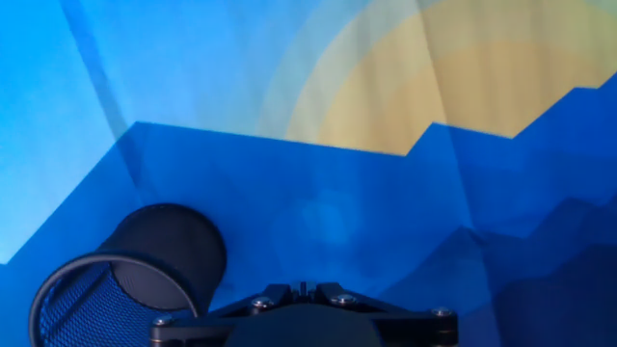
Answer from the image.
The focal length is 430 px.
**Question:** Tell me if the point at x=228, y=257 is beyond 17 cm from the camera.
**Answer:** yes

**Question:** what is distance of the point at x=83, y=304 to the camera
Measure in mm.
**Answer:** About 269 mm from the camera.

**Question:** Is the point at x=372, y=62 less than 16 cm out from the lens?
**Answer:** no

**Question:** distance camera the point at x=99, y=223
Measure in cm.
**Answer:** Its depth is about 31.1 cm.

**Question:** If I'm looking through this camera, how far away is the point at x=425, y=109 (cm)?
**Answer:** Depth: 30.5 cm.

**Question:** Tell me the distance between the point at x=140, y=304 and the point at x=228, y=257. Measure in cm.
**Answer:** I get 7.2 cm.

